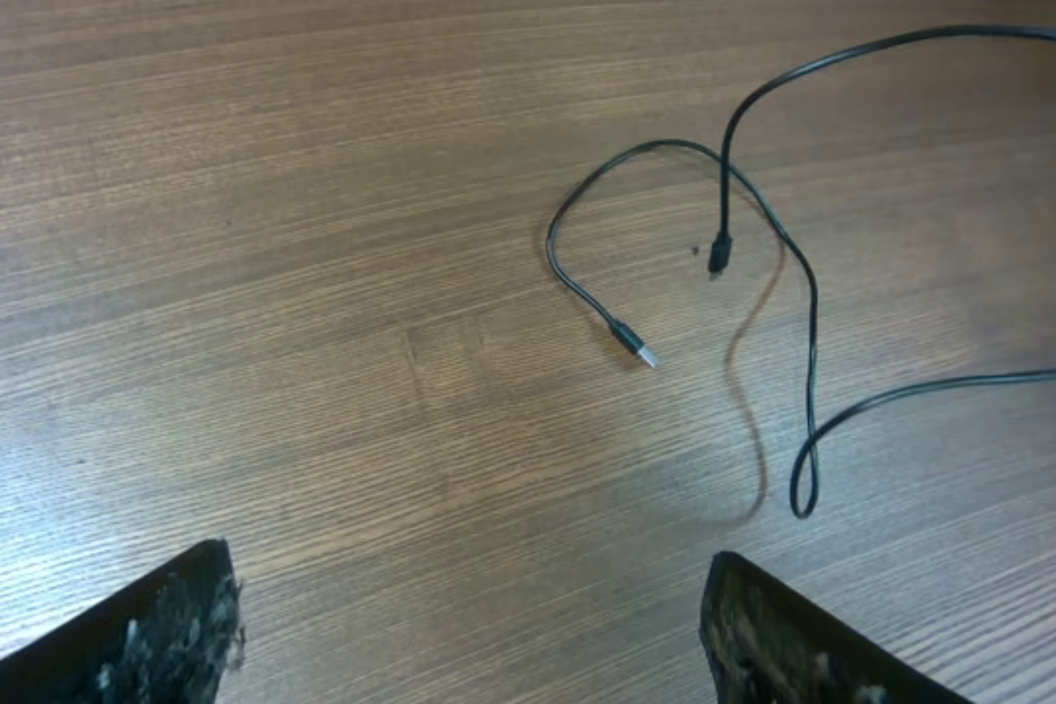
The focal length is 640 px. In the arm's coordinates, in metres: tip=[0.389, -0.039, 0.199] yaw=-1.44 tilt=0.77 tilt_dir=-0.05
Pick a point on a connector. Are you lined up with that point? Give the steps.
Connector: at (622, 331)
Going straight down, the gripper lands at: (392, 554)
Error right in the picture ≈ 0.118 m
Error up in the picture ≈ 0.119 m
Picture right, in the arm's axes = (cos(yaw), sin(yaw)) = (cos(-1.44), sin(-1.44)) = (0.130, -0.991)
Picture up, in the arm's axes = (-sin(yaw), cos(yaw)) = (0.991, 0.130)
Move = error right · picture right + error up · picture up = 0.118 · (0.130, -0.991) + 0.119 · (0.991, 0.130) = (0.133, -0.101) m
Goal = tip + move = (0.389, -0.039) + (0.133, -0.101) = (0.522, -0.140) m
Length of the move = √(0.133² + (-0.101)²) = 0.167 m
Lined up (within 0.02 m)? 0.167 ≥ 0.02, so no
